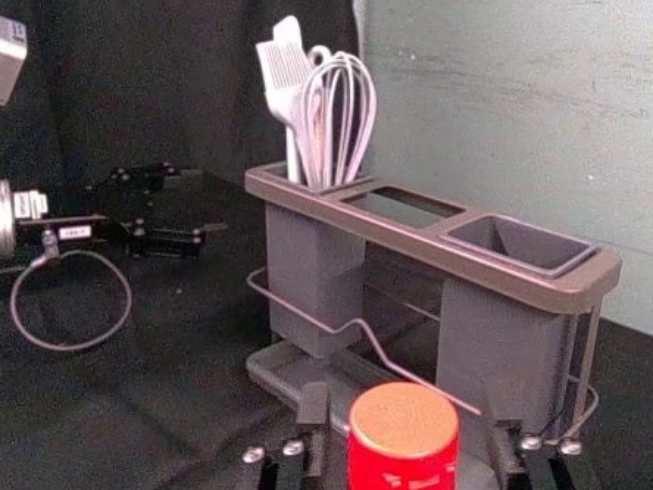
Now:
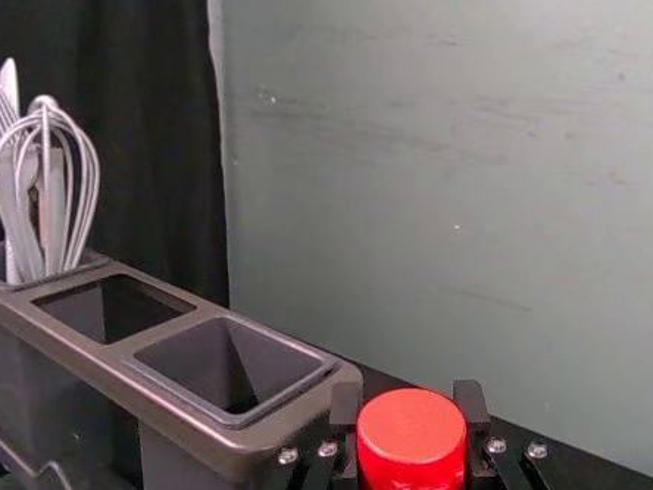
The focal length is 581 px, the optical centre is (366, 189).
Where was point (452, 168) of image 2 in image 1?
[590, 121]
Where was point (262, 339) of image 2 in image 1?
[530, 230]
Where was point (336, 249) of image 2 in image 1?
[468, 196]
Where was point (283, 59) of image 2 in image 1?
[424, 18]
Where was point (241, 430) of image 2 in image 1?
[556, 279]
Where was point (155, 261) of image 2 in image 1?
hidden
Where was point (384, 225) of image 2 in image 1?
[518, 175]
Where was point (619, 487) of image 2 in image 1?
out of view
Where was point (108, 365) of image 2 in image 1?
[432, 241]
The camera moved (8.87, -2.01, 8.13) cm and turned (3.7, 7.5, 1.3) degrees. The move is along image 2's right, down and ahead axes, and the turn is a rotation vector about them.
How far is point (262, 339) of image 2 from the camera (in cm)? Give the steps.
Same point in image 1: (530, 230)
Lens distortion: small
Corrected for the turn = (530, 230) rotated by (-3.7, -7.5, -1.3) degrees = (452, 263)
Disparity in x = 452 - 262 = 190 px
Pixels from centre = 452 - 366 = 86 px
Depth = (focal length · move right - pixels from centre · move ahead) / disparity = (581 · 8.87 - 86 · 8.13) / 190 = (5153.47 - 699.18) / 190 = 4454.29 / 190 = 23.4 cm
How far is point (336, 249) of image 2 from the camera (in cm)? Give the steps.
Same point in image 1: (468, 196)
Lens distortion: small
Corrected for the turn = (468, 196) rotated by (-3.7, -7.5, -1.3) degrees = (392, 232)
Disparity in x = 392 - 336 = 56 px
Pixels from centre = 392 - 366 = 26 px
Depth = (focal length · move right - pixels from centre · move ahead) / disparity = (581 · 8.87 - 26 · 8.13) / 56 = (5153.47 - 211.38) / 56 = 4942.09 / 56 = 88.3 cm
